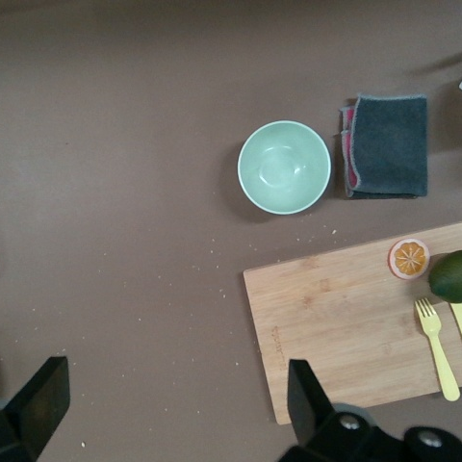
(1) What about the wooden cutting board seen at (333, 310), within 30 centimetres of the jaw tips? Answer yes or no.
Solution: No.
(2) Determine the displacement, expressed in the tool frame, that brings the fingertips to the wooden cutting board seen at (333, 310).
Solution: Right by 19.6 centimetres, then down by 9.4 centimetres, then forward by 35.9 centimetres.
